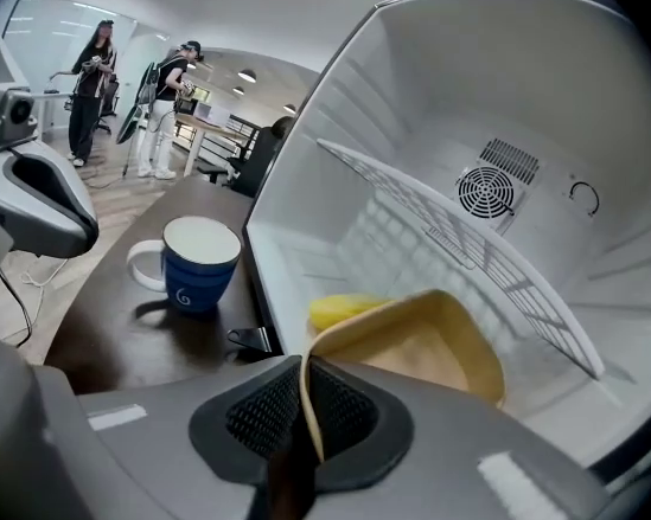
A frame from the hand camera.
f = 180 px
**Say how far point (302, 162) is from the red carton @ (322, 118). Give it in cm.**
I can't see the red carton here.

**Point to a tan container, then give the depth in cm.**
(426, 344), 15.4 cm

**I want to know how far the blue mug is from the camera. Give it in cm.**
12.7 cm or so.

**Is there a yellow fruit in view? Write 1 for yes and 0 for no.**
1

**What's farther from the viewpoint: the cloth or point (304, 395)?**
The camera can't see the cloth from here.

